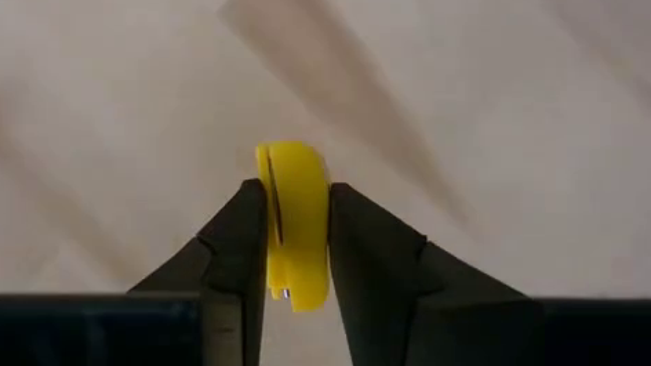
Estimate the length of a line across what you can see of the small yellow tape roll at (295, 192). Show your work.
Actual size ≈ 4.0 cm
Opposite edges: (290, 141), (305, 311)
Size in the image = √((305 - 290)² + (311 - 141)²) = 171 px
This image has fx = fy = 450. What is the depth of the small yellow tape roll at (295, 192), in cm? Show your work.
Depth = focal length · actual size / size in the image = 450 · 4.0 / 171 = 10.5 cm
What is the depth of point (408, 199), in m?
0.155
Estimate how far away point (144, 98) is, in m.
0.154
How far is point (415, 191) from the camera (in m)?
0.155
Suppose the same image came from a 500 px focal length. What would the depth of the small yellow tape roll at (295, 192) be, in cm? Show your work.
Depth = focal length · actual size / size in the image = 500 · 4.0 / 171 = 11.7 cm
